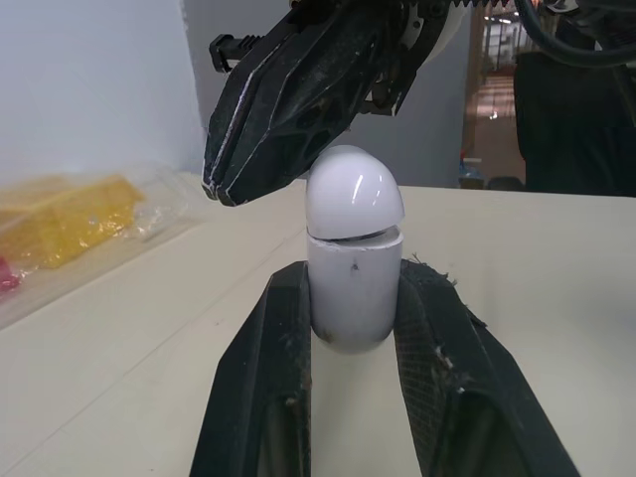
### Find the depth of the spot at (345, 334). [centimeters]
8.4 centimeters

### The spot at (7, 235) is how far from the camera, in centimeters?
40.2 centimeters

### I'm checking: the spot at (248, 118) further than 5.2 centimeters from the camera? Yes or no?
Yes

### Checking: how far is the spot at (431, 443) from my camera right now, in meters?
0.066 meters

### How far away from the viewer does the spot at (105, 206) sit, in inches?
18.9 inches

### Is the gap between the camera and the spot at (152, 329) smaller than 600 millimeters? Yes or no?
Yes

